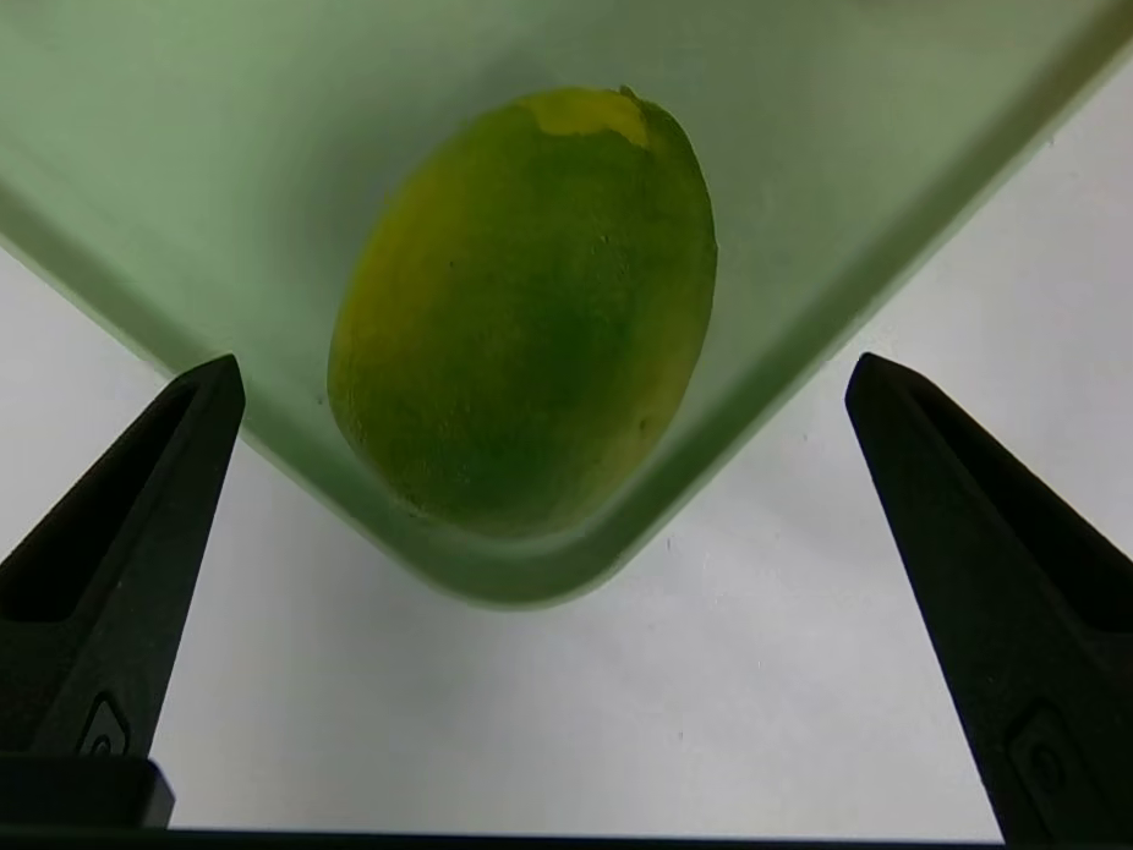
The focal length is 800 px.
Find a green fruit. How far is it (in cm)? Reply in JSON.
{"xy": [530, 312], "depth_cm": 11.8}
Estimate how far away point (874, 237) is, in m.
0.175
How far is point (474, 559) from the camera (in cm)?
19.9
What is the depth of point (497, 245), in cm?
11.9
